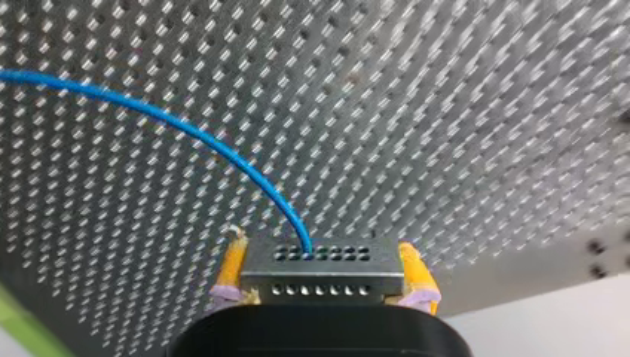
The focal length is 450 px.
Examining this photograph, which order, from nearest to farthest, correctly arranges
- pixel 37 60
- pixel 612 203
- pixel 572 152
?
pixel 37 60 < pixel 572 152 < pixel 612 203

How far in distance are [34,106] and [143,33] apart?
4.11 inches

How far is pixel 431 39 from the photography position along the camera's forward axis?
0.29 metres

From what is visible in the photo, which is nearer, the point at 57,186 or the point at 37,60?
the point at 37,60

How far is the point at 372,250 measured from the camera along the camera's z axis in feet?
0.39

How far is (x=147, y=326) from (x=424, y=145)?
0.33 meters

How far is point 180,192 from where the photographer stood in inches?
14.41

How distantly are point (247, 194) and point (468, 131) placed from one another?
0.18 m

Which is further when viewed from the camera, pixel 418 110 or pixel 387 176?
pixel 387 176

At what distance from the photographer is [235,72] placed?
1.012 feet

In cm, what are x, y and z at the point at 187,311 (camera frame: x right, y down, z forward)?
(-12.7, 11.9, 44.4)

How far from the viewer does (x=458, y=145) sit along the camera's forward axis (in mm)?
336

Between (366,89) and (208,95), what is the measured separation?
0.11 metres

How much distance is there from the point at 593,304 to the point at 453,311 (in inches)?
5.14

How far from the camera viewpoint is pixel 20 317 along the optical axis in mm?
454

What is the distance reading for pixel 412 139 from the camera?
13.15 inches

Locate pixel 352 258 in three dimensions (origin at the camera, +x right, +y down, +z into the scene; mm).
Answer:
(10, 18, 118)

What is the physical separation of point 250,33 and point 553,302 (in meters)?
0.37

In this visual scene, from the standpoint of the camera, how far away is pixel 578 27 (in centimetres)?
28.7

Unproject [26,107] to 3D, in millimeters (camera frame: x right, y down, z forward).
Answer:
(-212, -61, 327)

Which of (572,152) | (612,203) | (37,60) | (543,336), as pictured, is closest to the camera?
(37,60)

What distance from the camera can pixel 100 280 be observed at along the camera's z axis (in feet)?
1.38

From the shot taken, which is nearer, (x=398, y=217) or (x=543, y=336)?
(x=398, y=217)
